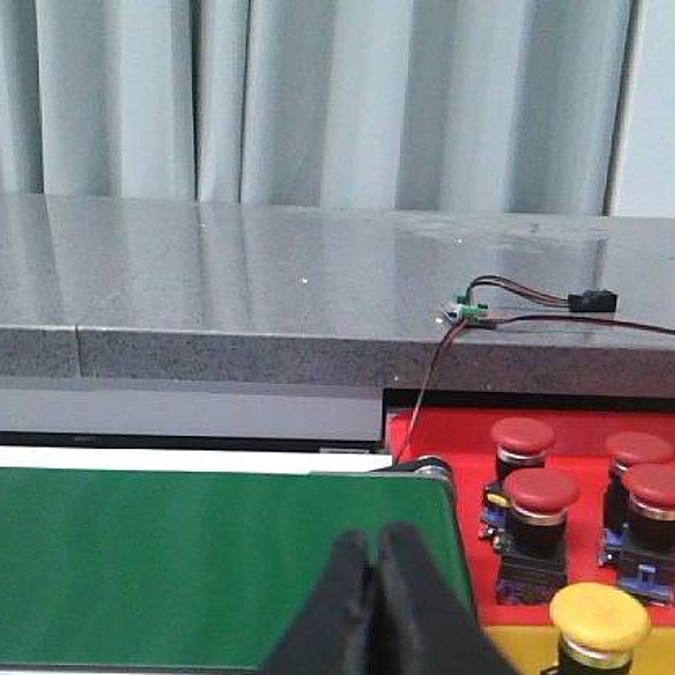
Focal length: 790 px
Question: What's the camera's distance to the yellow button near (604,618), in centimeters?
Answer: 31.2 centimeters from the camera.

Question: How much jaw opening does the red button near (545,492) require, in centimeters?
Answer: Around 3.7 centimeters, I'd say.

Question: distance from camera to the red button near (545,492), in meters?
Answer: 0.405 meters.

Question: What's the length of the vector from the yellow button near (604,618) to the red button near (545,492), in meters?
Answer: About 0.100 meters.

